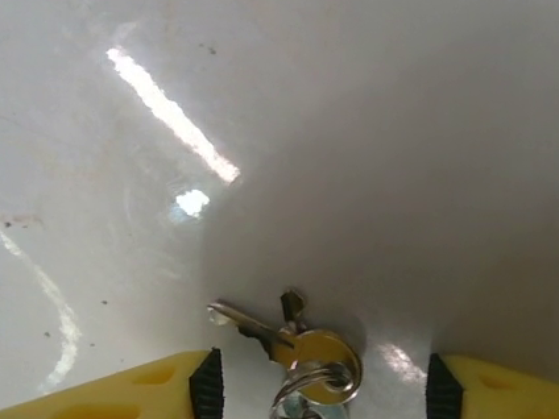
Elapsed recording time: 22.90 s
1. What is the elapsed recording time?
22.90 s
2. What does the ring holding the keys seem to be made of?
The ring seems to be made of shiny metal.
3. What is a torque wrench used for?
It is used to tighten a nut or bolt to a set amount of turning force.
4. What's the range from the camera to the surface at (321, 182)? Measure in m. Return JSON.
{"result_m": 0.085}
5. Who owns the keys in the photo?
I can't tell from the photo who owns the keys.
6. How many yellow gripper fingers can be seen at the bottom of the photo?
Two fingers
